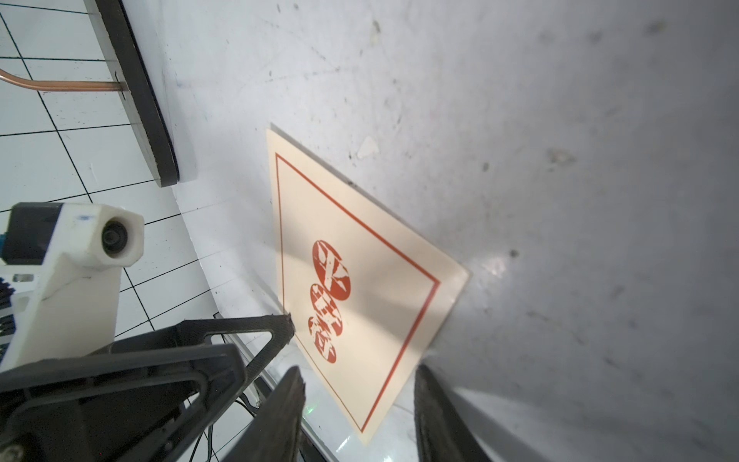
What translation, sideways and vertical only, points the jaws at the card located at x=370, y=287, in m?
right 0.004 m and up 0.026 m
Along the approach direction, how far is the card located at x=370, y=287 past the fingertips, in m?
0.016 m
